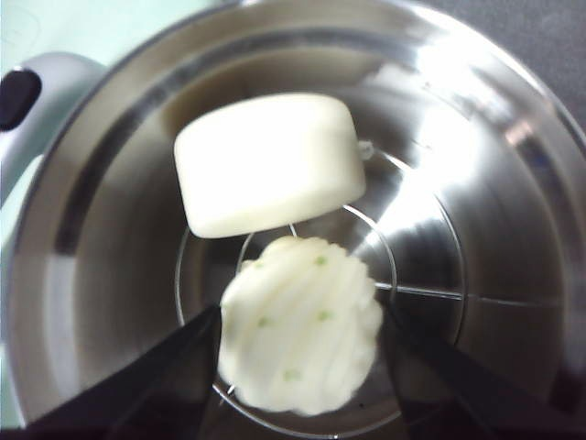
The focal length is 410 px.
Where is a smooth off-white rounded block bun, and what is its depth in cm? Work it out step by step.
Position in the image: (270, 164)
Opposite edges: (260, 97), (284, 225)
Apparent size = √((284 − 260)² + (225 − 97)²) = 130 px
Real size ≈ 4.0 cm
Depth = focal length × real size / apparent size = 410 × 4.0 / 130 = 12.6 cm
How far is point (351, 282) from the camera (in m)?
0.125
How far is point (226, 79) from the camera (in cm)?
12.6
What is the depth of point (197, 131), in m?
0.125
